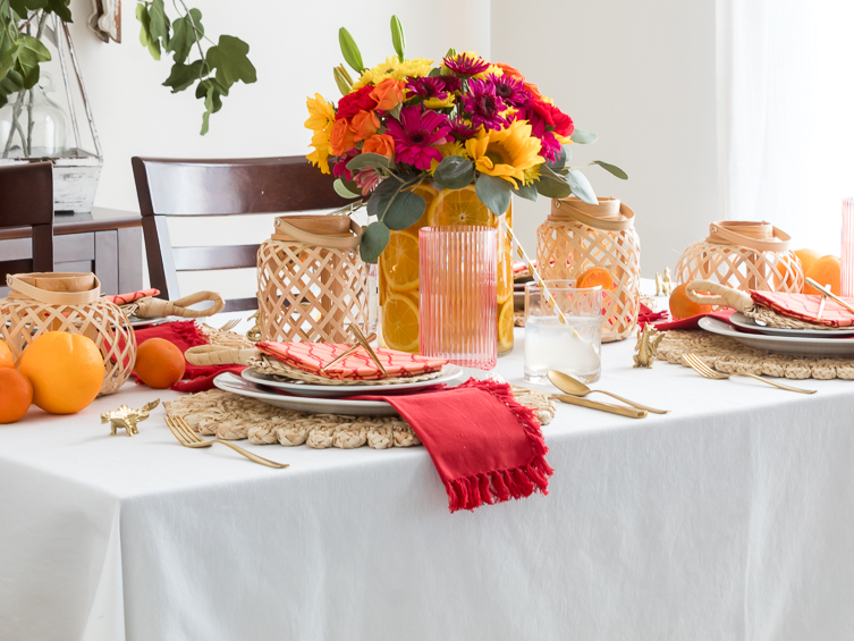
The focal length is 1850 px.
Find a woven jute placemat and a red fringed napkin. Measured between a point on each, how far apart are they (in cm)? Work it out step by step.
Woven jute placemat: at (306, 427), depth ~ 185.8 cm
Red fringed napkin: at (479, 441), depth ~ 184.1 cm
Difference in the image plane ~ 17.3 cm
Depth difference = 185.8 - 184.1 = 1.7 cm
Distance = sqrt(difference in the image plane**2 + depth difference**2) = sqrt(17.3**2 + 1.7**2) = 17.4 cm
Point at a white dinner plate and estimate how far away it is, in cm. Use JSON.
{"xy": [352, 388], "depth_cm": 191.4}
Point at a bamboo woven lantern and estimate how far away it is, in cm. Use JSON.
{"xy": [62, 315], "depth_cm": 205.6}
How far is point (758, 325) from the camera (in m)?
2.307
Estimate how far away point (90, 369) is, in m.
1.959
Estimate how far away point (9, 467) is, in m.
1.790
